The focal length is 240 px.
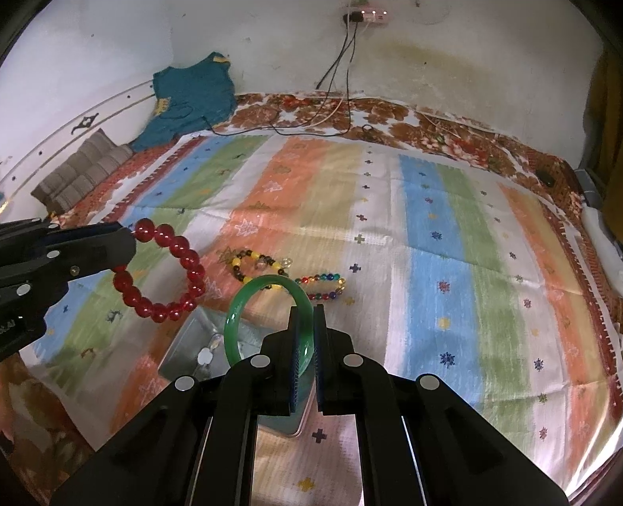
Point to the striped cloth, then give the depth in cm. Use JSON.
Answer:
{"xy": [430, 235], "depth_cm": 39.6}

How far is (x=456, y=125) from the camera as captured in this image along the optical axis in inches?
28.31

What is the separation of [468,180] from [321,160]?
1.354ft

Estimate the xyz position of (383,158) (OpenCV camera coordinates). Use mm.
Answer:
(191, -252, 591)

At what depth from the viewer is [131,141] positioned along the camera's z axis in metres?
0.70

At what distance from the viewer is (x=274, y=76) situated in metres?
0.87

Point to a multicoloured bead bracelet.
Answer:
(323, 289)

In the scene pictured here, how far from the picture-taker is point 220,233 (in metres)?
0.39

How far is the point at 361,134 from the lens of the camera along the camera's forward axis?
2.293ft

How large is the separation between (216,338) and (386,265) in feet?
0.83

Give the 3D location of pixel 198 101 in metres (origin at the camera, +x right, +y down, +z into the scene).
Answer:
(-0.457, -0.621, 0.773)

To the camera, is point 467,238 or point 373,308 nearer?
point 373,308

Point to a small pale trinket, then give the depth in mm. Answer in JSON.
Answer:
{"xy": [206, 356], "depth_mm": 246}

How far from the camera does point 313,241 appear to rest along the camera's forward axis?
38.3cm

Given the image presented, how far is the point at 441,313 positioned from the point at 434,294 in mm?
32

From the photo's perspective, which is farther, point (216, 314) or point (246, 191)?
point (246, 191)

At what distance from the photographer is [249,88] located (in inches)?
36.51

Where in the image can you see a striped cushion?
(82, 168)

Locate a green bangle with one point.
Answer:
(248, 310)

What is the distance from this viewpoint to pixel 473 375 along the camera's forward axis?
0.23 meters

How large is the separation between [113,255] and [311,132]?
2.346ft

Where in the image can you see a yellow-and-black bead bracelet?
(258, 267)

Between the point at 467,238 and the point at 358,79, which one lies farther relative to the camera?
the point at 358,79
